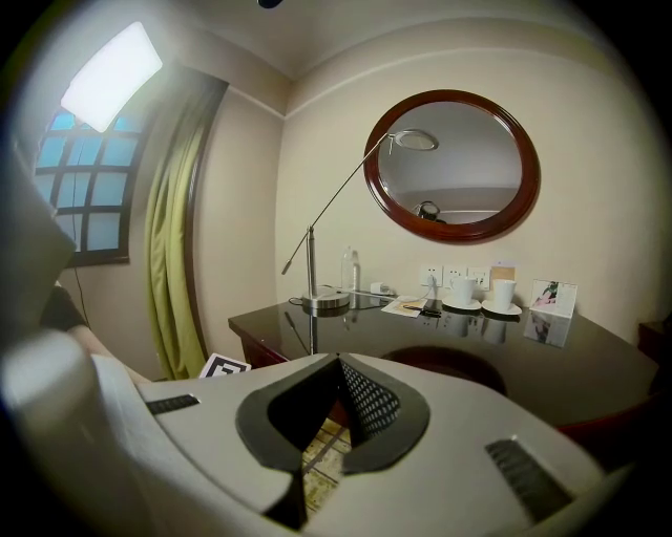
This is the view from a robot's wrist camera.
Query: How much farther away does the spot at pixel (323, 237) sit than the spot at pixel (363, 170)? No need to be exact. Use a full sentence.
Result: Subtracting the depth of the spot at pixel (363, 170) from that of the spot at pixel (323, 237) gives 18 centimeters.
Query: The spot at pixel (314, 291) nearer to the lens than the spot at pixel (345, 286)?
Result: yes
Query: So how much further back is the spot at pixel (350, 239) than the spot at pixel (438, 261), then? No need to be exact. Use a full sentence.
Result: The spot at pixel (350, 239) sits deeper in the scene than the spot at pixel (438, 261), by 23 centimeters.
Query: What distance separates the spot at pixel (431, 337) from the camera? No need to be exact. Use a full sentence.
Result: From the look of it, the spot at pixel (431, 337) is 31 centimeters from the camera.
